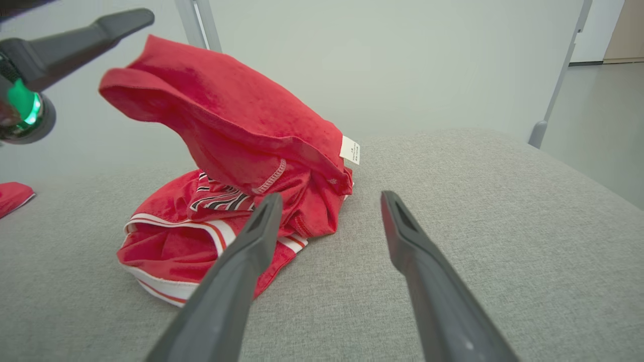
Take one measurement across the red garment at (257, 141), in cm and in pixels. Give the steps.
Physical size ≈ 20.4 cm
Edge pixels: (143, 52), (340, 206)
Size in the image = √((340 - 143)² + (206 - 52)²) = 250 px
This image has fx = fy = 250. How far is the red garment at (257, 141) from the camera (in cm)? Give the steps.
Depth = focal length × physical size / size in the image = 250 × 20.4 / 250 = 20.4 cm
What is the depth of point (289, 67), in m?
0.67
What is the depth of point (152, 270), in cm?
18.8
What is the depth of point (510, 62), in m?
0.69
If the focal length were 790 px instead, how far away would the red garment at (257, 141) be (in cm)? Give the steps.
Depth = focal length × physical size / size in the image = 790 × 20.4 / 250 = 64.5 cm
